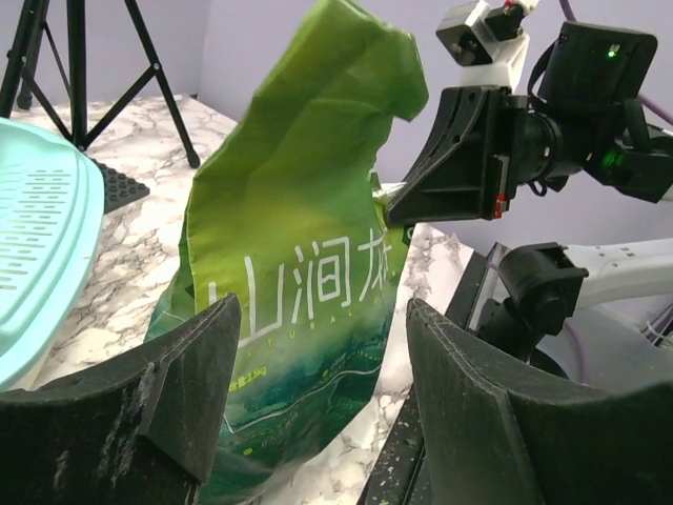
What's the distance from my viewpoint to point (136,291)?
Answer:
Around 41.7 cm.
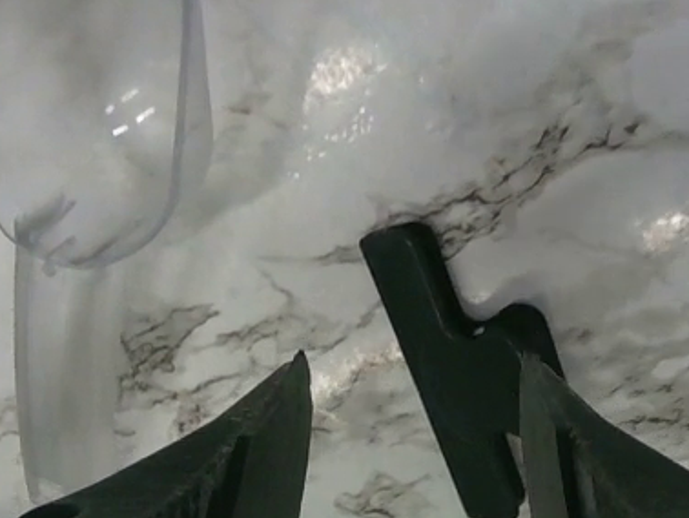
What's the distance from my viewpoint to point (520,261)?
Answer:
Around 20.4 cm.
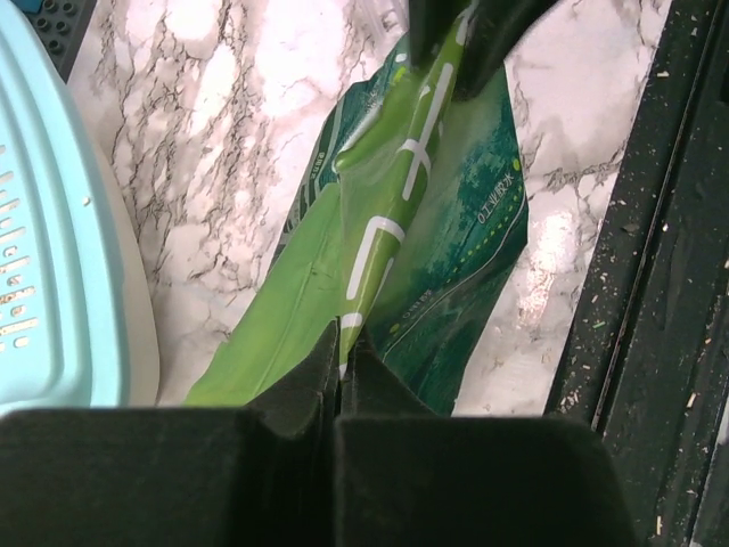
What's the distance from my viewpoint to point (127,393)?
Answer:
Around 20.8 cm.
